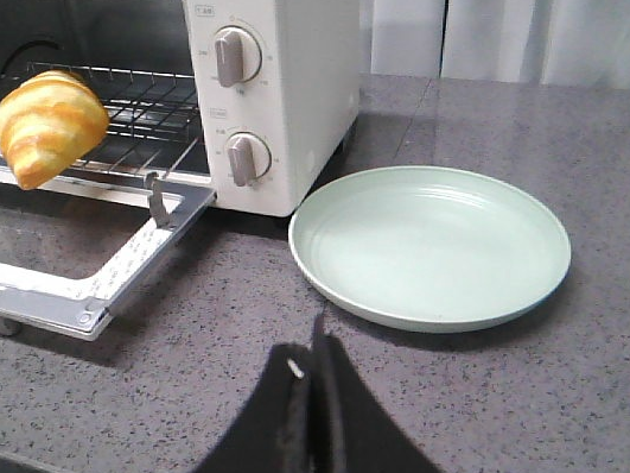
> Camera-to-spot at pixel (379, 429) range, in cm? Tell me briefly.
It's 8.1 centimetres away.
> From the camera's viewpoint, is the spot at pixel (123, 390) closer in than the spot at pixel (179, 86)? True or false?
True
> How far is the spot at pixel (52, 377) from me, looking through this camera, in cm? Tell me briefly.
The camera is 35.6 centimetres from the spot at pixel (52, 377).
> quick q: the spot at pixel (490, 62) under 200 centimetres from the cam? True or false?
True
